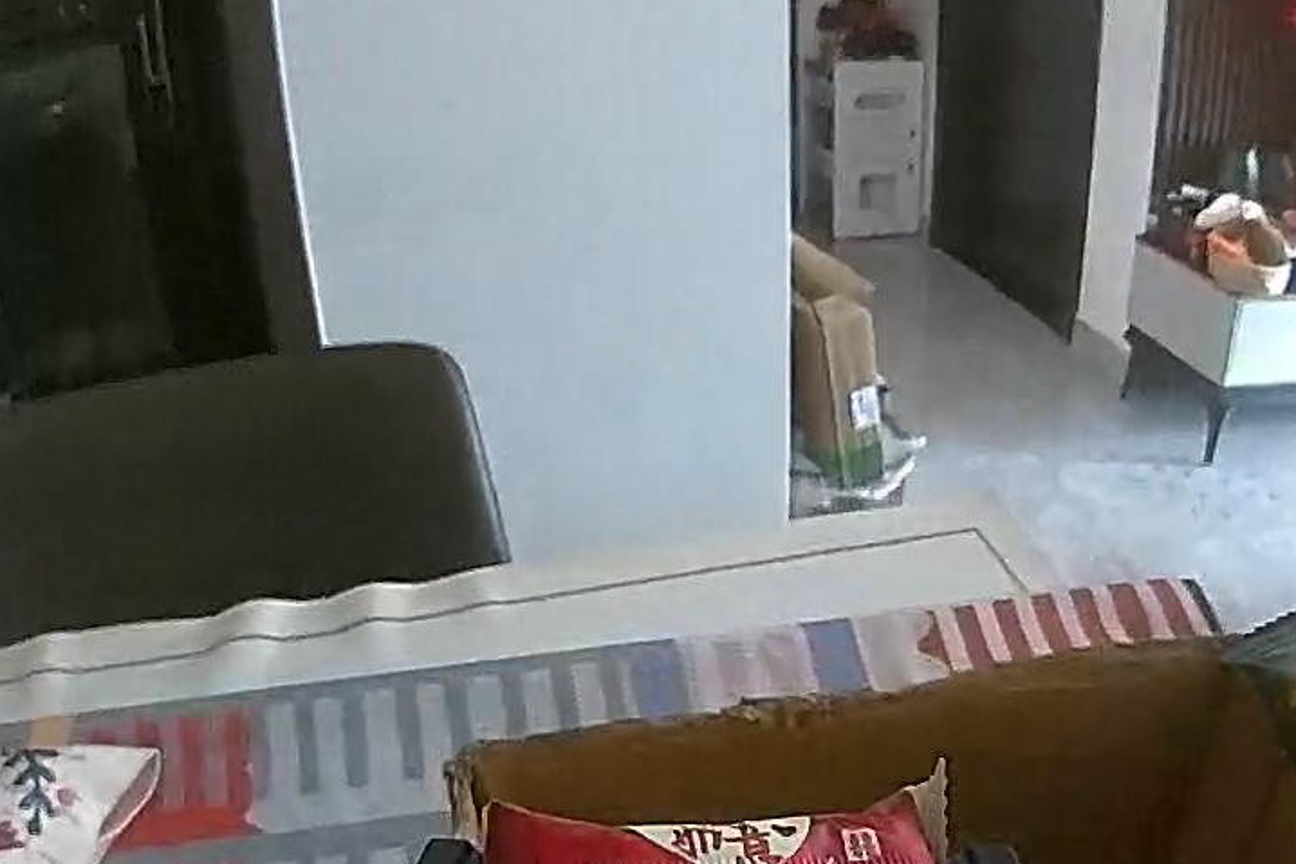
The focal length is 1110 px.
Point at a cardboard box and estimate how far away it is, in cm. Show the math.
Position in the image: (834, 350)
Opposite edges: (833, 259), (840, 482)
Size in the image = √((840 - 833)² + (482 - 259)²) = 223 px
Physical size ≈ 32.4 cm
Distance from the camera = focal length × physical size / size in the image = 1110 × 32.4 / 223 = 161.3 cm
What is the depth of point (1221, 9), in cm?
204.1
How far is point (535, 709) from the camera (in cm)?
50.8
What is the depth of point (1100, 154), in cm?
244.6
